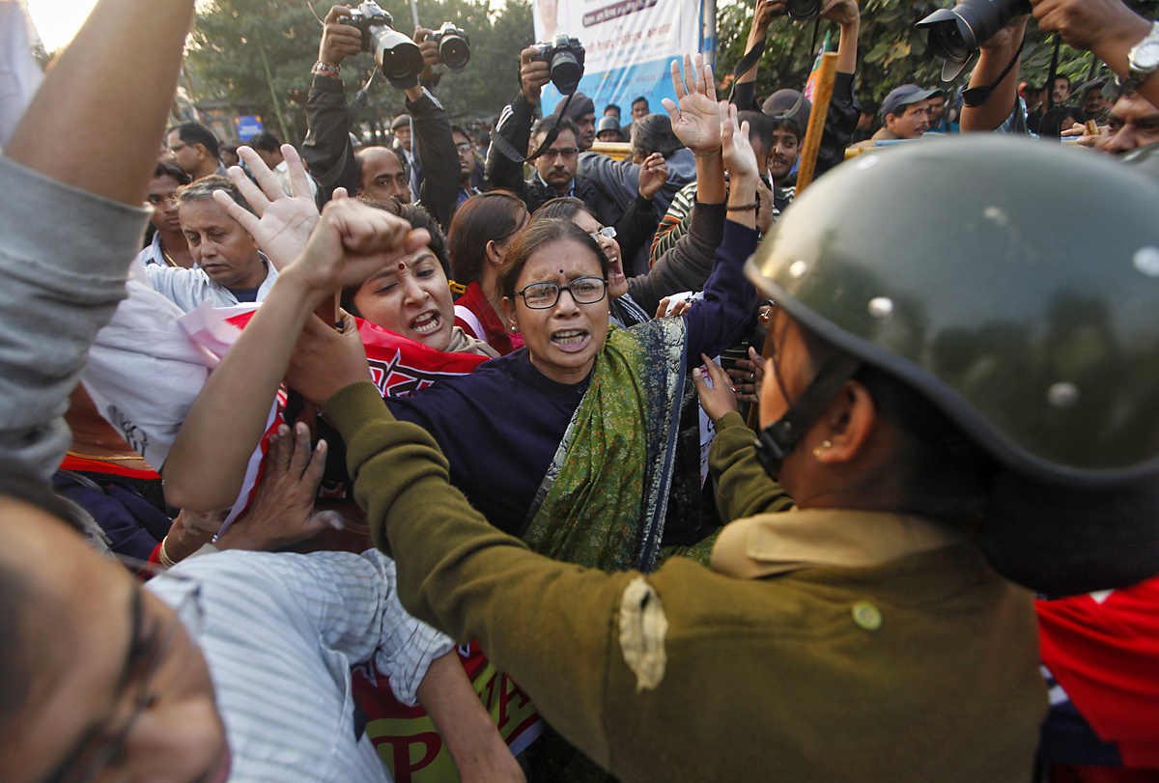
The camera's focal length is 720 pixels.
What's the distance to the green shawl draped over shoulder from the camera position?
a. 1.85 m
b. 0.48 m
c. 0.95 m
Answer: c.
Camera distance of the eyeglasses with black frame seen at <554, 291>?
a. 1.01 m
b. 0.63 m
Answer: a.
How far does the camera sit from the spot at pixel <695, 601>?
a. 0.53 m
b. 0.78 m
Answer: a.
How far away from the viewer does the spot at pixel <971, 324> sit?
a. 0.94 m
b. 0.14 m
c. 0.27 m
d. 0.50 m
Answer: d.
